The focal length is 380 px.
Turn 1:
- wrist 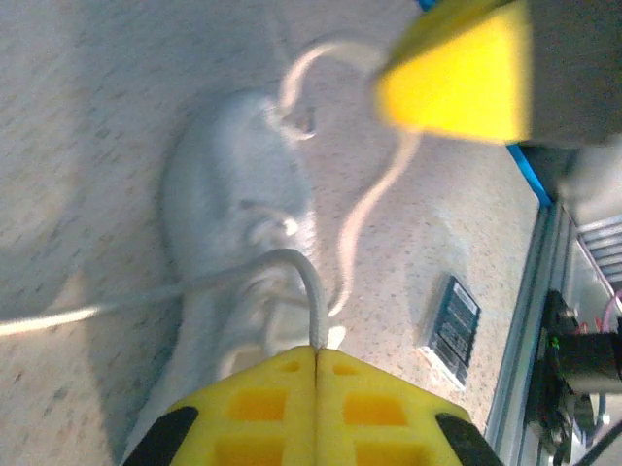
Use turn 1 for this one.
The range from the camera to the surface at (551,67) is 95 mm.
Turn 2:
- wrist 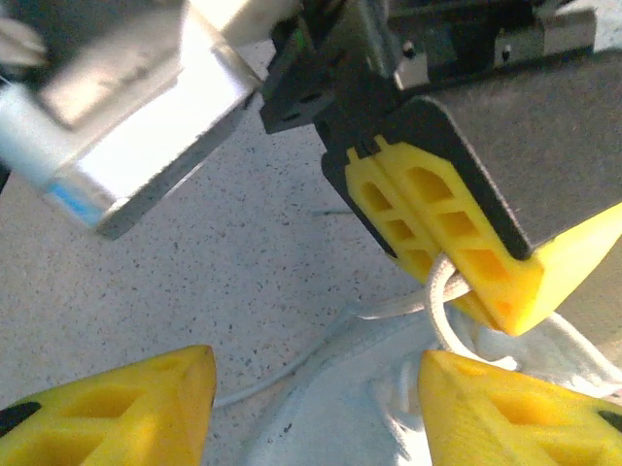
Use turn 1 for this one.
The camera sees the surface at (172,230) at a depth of 190 mm.
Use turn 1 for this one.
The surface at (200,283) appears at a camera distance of 166 mm.
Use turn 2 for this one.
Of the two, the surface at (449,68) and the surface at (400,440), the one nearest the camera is the surface at (449,68).
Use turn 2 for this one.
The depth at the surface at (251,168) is 316 mm.
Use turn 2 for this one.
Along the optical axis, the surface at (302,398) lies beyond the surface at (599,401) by 148 mm.
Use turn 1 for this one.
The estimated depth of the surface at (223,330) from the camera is 150 mm.
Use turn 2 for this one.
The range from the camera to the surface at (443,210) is 86 mm.
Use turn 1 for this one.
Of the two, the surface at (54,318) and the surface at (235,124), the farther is the surface at (235,124).
